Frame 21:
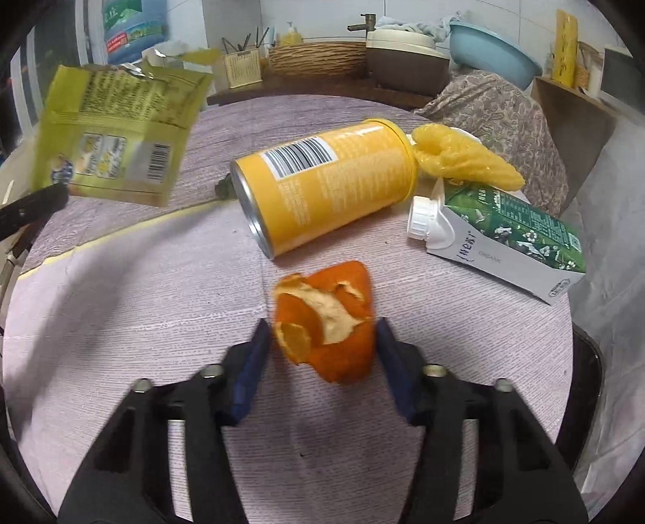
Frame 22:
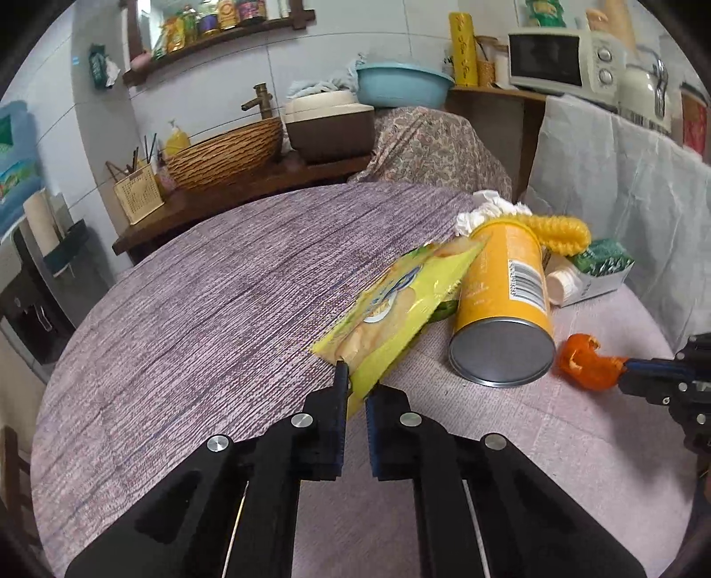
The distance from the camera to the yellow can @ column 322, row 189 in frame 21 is 5 inches.
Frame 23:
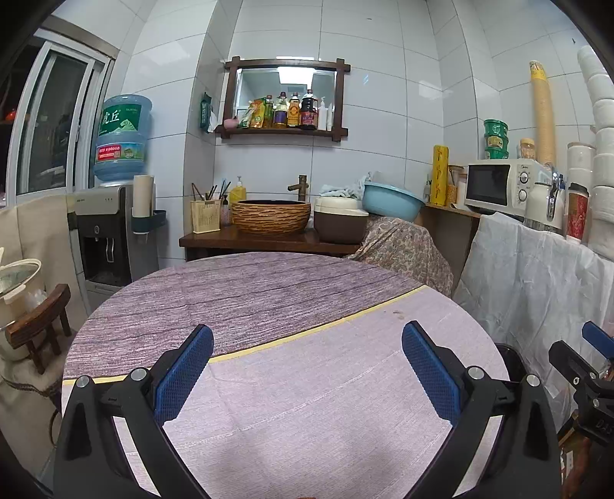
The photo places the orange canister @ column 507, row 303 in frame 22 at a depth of 5 inches.
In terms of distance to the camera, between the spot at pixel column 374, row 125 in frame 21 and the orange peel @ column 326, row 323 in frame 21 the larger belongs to the spot at pixel column 374, row 125 in frame 21.
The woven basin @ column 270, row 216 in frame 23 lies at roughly 38 inches from the camera.
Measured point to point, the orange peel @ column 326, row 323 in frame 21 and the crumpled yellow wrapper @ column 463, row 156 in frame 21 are 4 inches apart.
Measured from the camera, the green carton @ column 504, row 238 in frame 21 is 5 inches away.
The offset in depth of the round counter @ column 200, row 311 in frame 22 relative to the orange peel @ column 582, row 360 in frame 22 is 5 inches.
